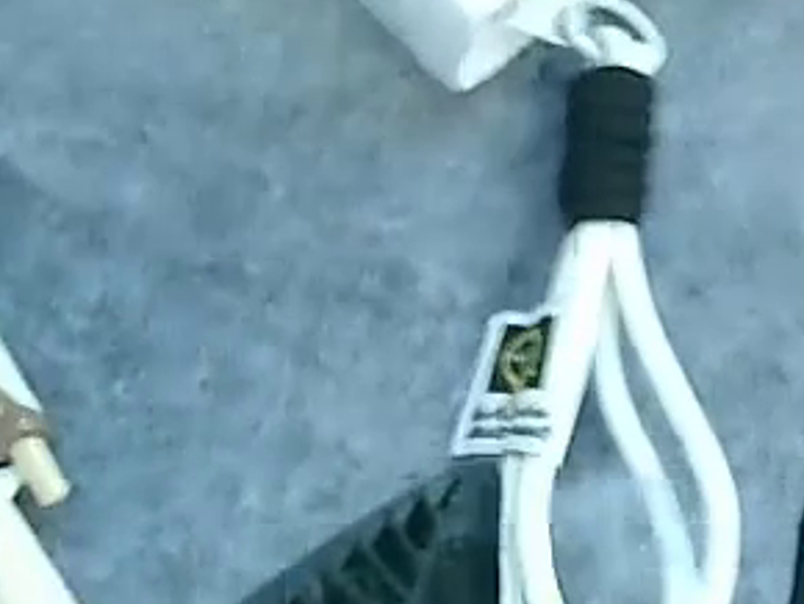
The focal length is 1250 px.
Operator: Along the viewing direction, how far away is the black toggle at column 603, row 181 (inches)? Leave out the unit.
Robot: 8.8
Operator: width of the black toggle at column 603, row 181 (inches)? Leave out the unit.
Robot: 0.6
